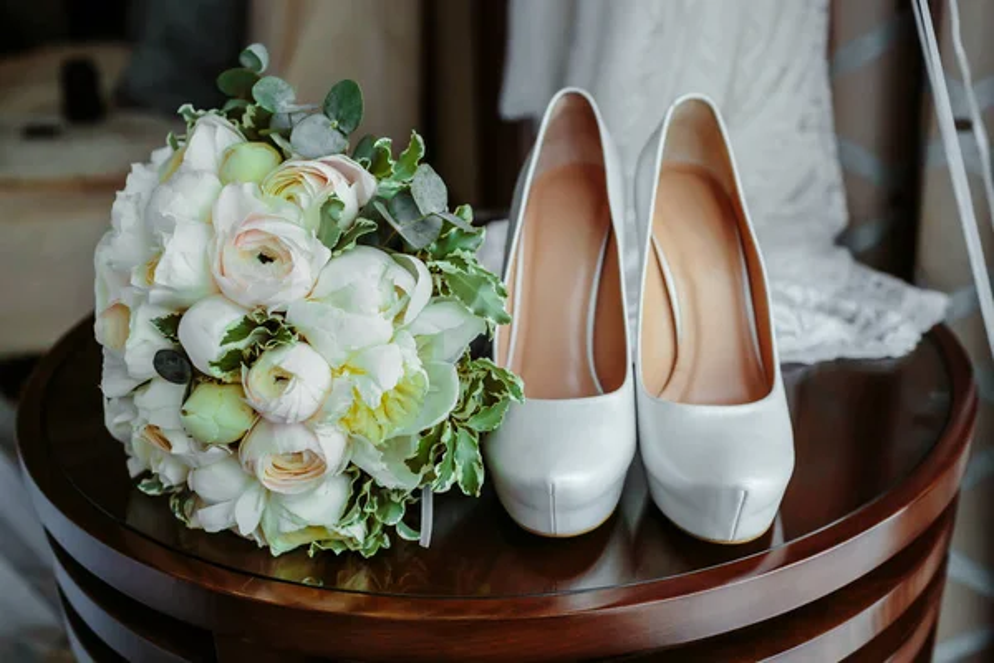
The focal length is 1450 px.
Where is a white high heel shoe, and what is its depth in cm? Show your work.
Pixel: (704, 340)
Opposite edges: (685, 98), (724, 542)
Size in the image = sqrt((724 - 685)^2 + (542 - 98)^2) = 446 px
Real size ≈ 25.0 cm
Distance = focal length * real size / size in the image = 1450 * 25.0 / 446 = 81.3 cm
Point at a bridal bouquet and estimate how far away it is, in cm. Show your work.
Pixel: (294, 324)
Opposite edges: (229, 70), (363, 552)
Size in the image = sqrt((363 - 229)^2 + (552 - 70)^2) = 500 px
Real size ≈ 22.5 cm
Distance = focal length * real size / size in the image = 1450 * 22.5 / 500 = 65.2 cm
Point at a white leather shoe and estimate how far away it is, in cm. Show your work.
Pixel: (567, 332)
Opposite edges: (560, 534), (574, 90)
Size in the image = sqrt((574 - 560)^2 + (534 - 90)^2) = 444 px
Real size ≈ 25.4 cm
Distance = focal length * real size / size in the image = 1450 * 25.4 / 444 = 83.0 cm
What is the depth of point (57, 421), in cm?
81.1
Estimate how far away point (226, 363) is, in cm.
63.0
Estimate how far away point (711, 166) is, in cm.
85.5
